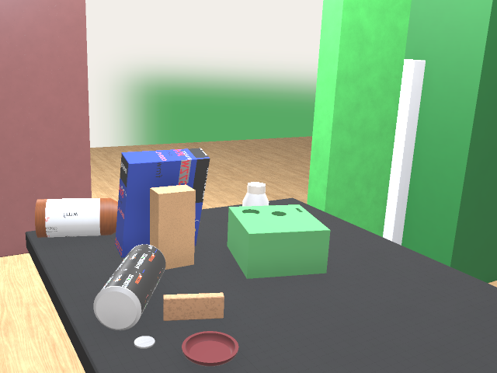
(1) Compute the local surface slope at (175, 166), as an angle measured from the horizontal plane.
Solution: ~75 deg
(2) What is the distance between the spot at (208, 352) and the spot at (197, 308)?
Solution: ~7.2 cm
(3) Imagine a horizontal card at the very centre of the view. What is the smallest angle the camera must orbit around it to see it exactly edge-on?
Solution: ~15 deg
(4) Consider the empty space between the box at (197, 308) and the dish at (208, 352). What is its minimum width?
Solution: ~4.1 cm
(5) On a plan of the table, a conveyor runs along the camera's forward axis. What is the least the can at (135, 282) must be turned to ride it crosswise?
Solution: ~87 deg
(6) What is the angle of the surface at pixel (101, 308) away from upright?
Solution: ~0 deg
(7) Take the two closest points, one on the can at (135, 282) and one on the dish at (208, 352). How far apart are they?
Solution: ~5.9 cm
